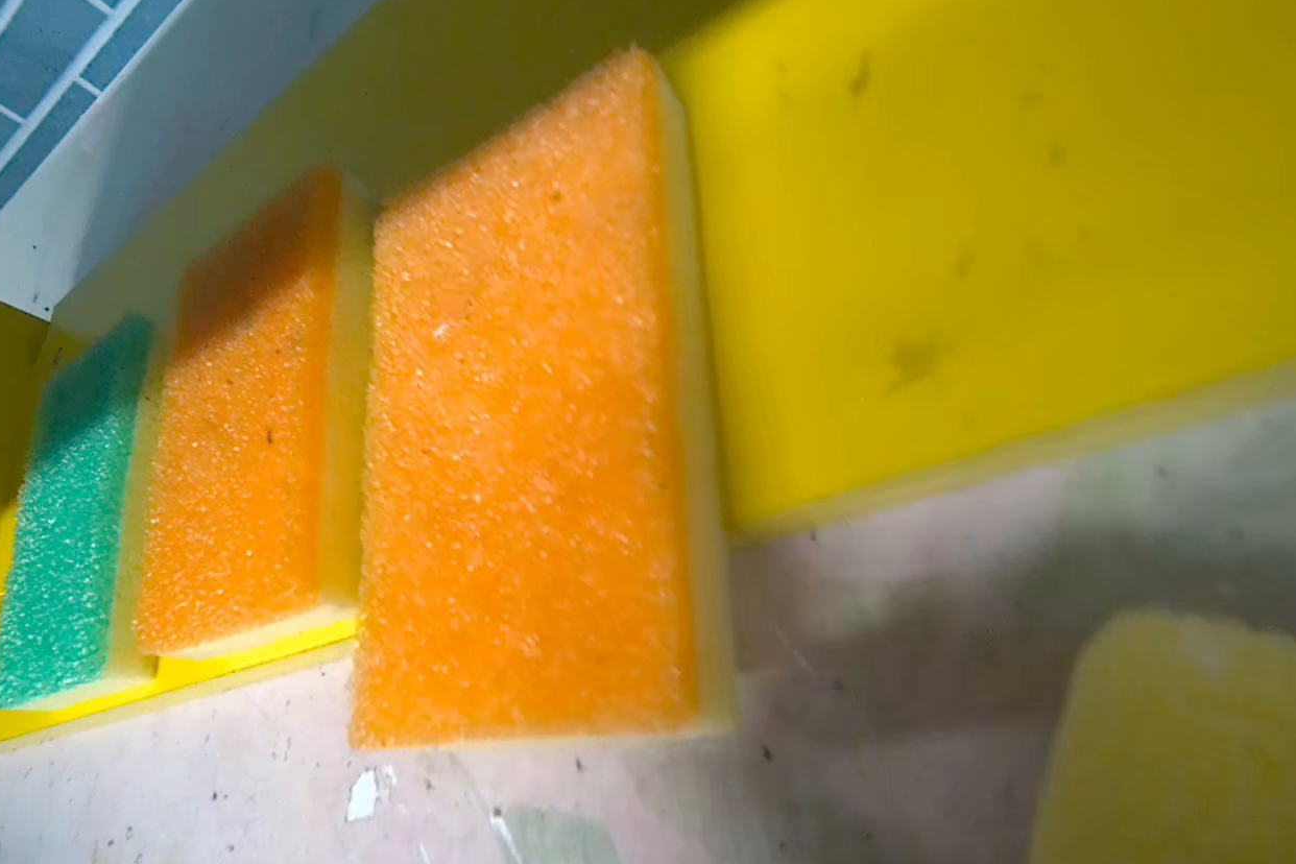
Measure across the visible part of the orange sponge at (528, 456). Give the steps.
True size ≈ 11.1 cm
Edge pixels: (512, 126), (542, 733)
Apparent size = sqrt((542 - 512)^2 + (733 - 126)^2) = 608 px
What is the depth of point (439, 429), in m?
0.14
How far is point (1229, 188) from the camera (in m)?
0.09
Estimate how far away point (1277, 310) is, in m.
0.09
